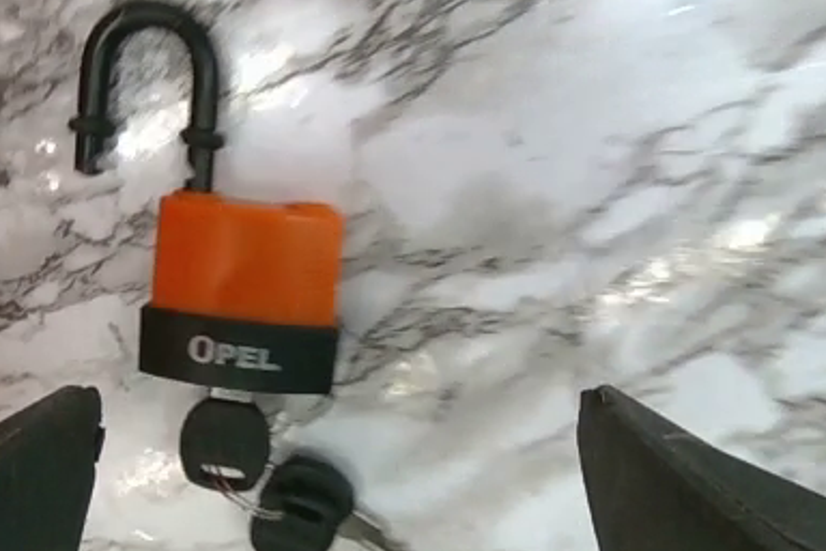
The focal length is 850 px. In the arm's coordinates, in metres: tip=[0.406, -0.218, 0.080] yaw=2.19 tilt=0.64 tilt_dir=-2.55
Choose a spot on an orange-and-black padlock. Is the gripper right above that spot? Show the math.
Orange-and-black padlock: pixel (235, 317)
Where the gripper would land: (340, 339)
Gap right in the picture ≈ -0.023 m
Gap up in the picture ≈ 0.005 m
Picture right, in the arm's axes = (cos(yaw), sin(yaw)) = (cos(2.19), sin(2.19)) = (-0.580, 0.814)
Picture up, in the arm's axes = (-sin(yaw), cos(yaw)) = (-0.814, -0.580)
Move = gap right × picture right + gap up × picture up = -0.023 × (-0.580, 0.814) + 0.005 × (-0.814, -0.580) = (0.009, -0.022) m
New position = tip + move = (0.406, -0.218) + (0.009, -0.022) = (0.415, -0.240) m
Length of the move = √(0.009² + (-0.022)²) = 0.024 m
Lined up (within 0.02 m)? 0.024 ≥ 0.02, so no
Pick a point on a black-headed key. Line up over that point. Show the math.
Black-headed key: pixel (308, 511)
Where the gripper would land: (340, 339)
Gap right in the picture ≈ -0.008 m
Gap up in the picture ≈ -0.049 m
Picture right, in the arm's axes = (cos(yaw), sin(yaw)) = (cos(2.19), sin(2.19)) = (-0.580, 0.814)
Picture up, in the arm's axes = (-sin(yaw), cos(yaw)) = (-0.814, -0.580)
Move = gap right × picture right + gap up × picture up = -0.008 × (-0.580, 0.814) + (-0.049) × (-0.814, -0.580) = (0.045, 0.022) m
New position = tip + move = (0.406, -0.218) + (0.045, 0.022) = (0.451, -0.196) m
Length of the move = √(0.045² + 0.022²) = 0.050 m
Already lined up (within 0.02 m)? 0.050 ≥ 0.02, so no
